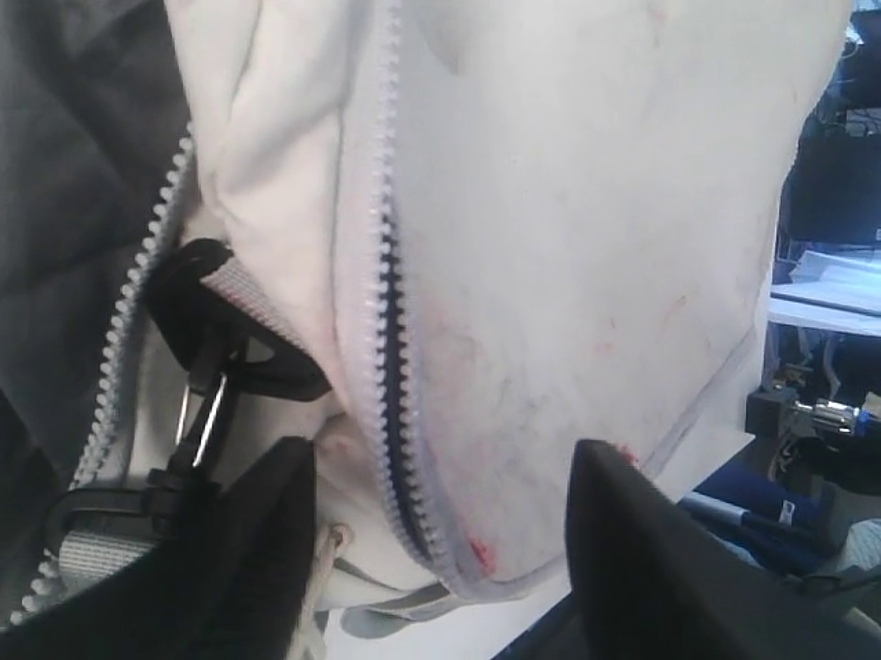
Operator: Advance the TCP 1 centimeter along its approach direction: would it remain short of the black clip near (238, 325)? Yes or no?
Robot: Yes.
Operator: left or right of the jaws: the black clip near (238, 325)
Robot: Left!
